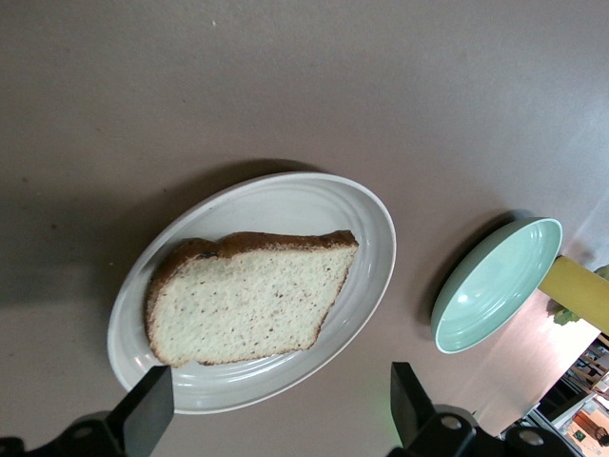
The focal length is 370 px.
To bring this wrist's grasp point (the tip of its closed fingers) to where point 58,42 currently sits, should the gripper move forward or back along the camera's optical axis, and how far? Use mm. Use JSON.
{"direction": "back", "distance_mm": 25}

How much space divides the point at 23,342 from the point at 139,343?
0.189ft

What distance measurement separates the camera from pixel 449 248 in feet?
1.220

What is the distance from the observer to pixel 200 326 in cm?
23.2

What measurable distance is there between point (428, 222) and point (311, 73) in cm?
18.4

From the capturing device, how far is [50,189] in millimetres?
165

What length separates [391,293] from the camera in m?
0.362

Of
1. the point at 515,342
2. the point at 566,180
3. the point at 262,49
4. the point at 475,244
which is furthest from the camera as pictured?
the point at 515,342

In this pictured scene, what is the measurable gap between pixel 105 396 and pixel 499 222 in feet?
1.293

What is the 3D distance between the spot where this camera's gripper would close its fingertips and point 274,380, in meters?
0.152

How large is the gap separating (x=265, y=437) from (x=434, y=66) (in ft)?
1.266

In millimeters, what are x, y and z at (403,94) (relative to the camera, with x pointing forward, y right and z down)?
(236, 62, -89)

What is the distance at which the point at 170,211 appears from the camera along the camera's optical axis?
0.657 feet

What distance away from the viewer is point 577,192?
0.459 metres

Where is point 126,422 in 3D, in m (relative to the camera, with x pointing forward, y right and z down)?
(0.113, -0.056, 0.059)

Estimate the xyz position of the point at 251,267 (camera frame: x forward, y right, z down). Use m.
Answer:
(0.227, -0.034, 0.021)

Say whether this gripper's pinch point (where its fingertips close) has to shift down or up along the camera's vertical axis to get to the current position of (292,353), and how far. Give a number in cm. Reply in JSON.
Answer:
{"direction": "down", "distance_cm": 3.8}

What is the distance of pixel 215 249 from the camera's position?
0.211 meters

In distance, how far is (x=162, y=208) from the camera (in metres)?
0.196

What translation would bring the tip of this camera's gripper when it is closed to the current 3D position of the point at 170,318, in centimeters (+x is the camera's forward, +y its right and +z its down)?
(5.2, -7.0, -1.2)

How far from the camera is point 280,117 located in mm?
202

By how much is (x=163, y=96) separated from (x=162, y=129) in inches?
0.61

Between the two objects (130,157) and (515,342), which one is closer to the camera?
(130,157)

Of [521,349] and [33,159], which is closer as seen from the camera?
[33,159]

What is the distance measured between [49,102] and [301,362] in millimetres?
250

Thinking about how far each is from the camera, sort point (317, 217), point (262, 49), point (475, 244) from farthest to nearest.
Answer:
point (475, 244)
point (317, 217)
point (262, 49)

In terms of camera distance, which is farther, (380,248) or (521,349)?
(521,349)
